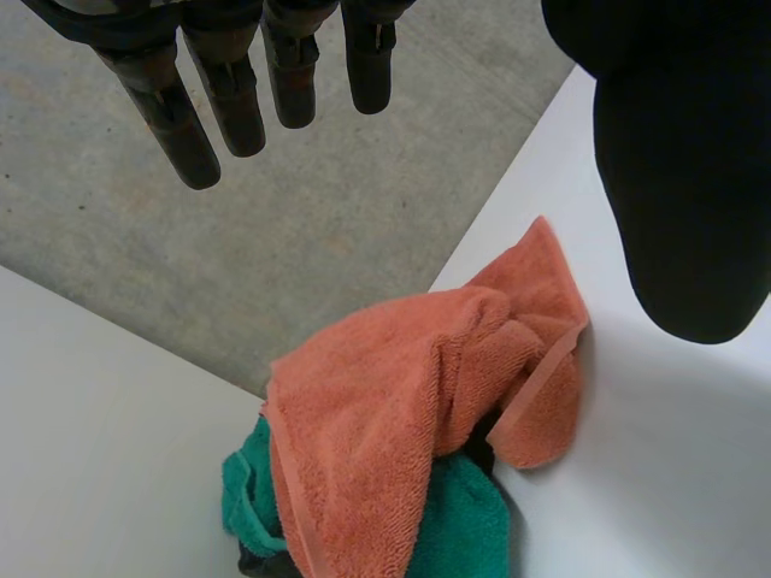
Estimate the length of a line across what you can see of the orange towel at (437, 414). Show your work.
True size ≈ 21.2 cm
Opposite edges: (278, 496), (574, 344)
Size in the image = √((574 - 278)² + (496 - 344)²) = 333 px
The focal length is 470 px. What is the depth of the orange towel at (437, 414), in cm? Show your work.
Depth = focal length × true size / size in the image = 470 × 21.2 / 333 = 29.9 cm
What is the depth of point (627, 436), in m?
0.254
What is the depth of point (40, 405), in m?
0.470
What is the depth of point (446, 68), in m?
0.644
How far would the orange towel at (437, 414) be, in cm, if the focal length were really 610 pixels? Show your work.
Depth = focal length × true size / size in the image = 610 × 21.2 / 333 = 38.8 cm
